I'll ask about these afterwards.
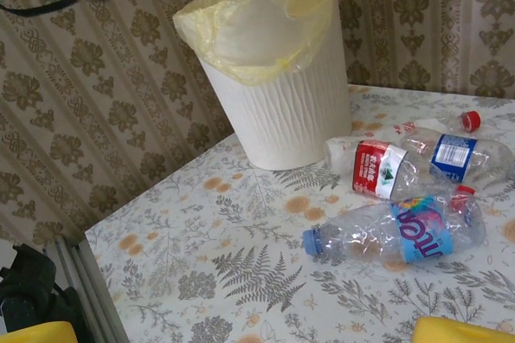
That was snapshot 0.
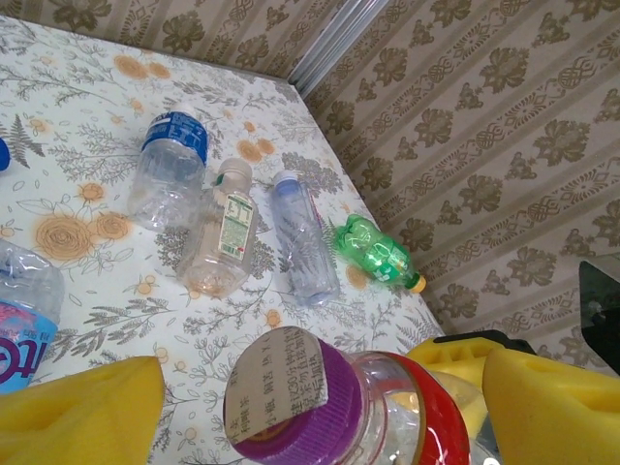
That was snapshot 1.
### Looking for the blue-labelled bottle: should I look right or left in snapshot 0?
Right

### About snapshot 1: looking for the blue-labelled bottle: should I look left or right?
Left

